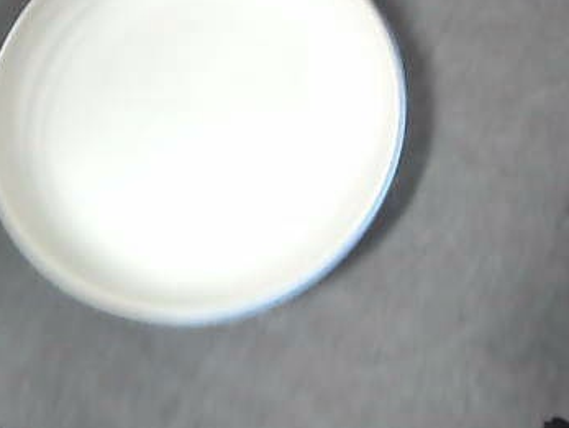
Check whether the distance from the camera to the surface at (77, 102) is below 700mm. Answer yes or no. yes
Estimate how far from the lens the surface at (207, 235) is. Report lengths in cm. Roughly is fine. ~36cm
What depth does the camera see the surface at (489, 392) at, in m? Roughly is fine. ~0.32m
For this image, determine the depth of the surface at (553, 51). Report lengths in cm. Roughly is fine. ~36cm
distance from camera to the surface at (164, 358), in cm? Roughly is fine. ~36cm
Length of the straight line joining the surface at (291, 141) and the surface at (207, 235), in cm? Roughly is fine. ~6cm
